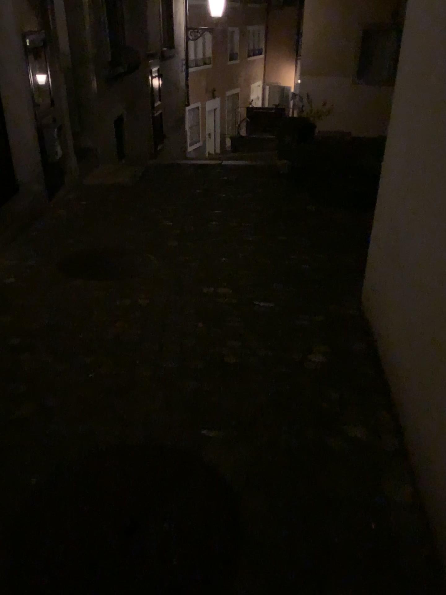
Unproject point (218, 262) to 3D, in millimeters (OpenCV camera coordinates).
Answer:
(-28, -212, 3668)

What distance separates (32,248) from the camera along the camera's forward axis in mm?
3779

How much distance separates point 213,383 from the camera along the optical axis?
2242mm

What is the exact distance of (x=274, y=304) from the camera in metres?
3.02

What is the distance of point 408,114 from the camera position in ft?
6.66

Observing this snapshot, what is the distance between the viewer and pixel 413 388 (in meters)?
1.78

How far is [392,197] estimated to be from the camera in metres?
2.24

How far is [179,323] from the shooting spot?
2.76 meters

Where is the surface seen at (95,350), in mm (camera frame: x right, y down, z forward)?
(-634, 299, 2453)

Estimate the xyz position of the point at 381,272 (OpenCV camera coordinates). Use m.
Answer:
(0.78, -0.09, 2.41)

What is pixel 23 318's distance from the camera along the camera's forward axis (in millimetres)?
2725

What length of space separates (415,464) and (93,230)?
3386mm

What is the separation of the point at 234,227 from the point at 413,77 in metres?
2.67

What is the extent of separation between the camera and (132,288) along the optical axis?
3168mm
